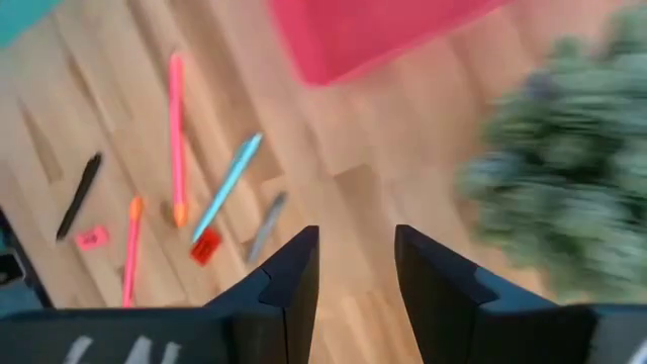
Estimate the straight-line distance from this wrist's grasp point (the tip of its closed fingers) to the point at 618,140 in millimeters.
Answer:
120

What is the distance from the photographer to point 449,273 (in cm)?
7.1

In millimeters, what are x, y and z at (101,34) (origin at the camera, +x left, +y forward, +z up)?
(241, 341, 155)

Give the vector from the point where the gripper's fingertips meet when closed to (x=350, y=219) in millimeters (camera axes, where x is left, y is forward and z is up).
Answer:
(-9, 202, -17)

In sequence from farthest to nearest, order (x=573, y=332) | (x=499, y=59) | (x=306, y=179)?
1. (x=306, y=179)
2. (x=499, y=59)
3. (x=573, y=332)

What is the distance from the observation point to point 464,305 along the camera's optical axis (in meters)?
0.062

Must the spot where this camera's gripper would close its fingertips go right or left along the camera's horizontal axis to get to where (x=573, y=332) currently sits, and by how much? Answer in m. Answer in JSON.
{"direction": "right", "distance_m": 0.018}

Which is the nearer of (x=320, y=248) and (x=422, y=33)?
(x=422, y=33)

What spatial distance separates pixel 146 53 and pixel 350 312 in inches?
13.28

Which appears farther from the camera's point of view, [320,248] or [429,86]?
[320,248]

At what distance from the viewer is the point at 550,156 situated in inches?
6.19

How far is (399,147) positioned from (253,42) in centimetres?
16.5

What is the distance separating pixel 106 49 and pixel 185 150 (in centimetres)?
13.7

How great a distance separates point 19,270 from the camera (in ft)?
1.453

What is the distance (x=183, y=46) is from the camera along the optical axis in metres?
0.319

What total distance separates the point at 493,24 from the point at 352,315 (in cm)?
28.8

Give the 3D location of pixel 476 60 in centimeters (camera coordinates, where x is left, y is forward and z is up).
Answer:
(-11.6, 25.6, 9.6)

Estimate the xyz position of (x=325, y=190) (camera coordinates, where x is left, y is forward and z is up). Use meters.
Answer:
(0.005, 0.312, -0.008)

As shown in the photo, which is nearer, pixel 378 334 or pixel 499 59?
pixel 499 59

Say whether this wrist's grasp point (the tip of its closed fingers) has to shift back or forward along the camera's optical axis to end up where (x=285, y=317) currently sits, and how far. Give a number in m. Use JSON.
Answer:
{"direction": "back", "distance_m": 0.052}

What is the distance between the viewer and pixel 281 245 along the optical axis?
33.6 centimetres

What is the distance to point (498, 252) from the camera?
280mm

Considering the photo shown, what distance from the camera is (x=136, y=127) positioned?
0.353 metres

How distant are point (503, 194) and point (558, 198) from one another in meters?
0.024

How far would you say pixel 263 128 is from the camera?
315 mm

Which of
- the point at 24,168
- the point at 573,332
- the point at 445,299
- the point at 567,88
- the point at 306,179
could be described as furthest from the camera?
the point at 24,168

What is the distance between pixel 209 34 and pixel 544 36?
0.284 metres
